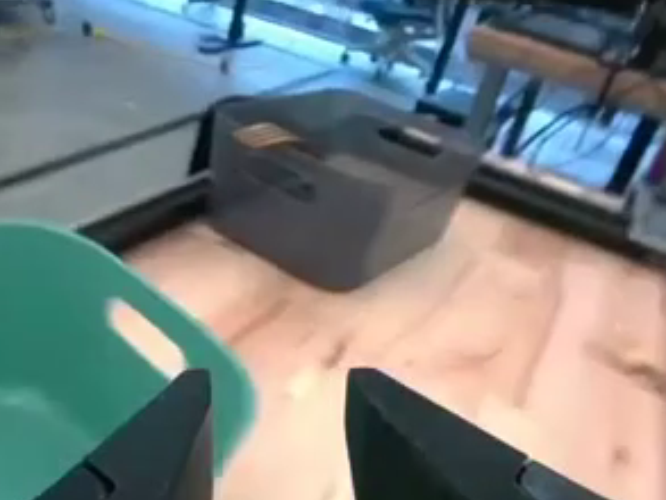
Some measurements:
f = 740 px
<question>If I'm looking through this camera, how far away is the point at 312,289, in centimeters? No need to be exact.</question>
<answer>48cm</answer>
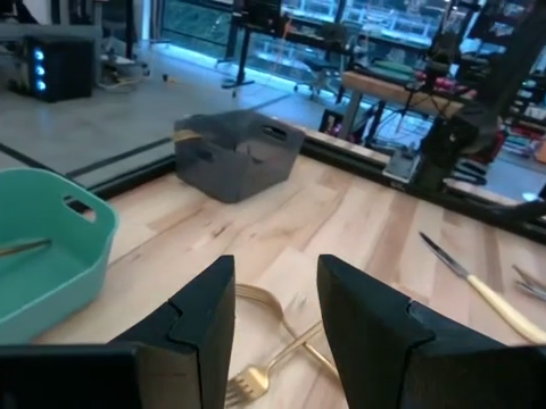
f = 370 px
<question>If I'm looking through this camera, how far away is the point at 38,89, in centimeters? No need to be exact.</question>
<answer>283cm</answer>
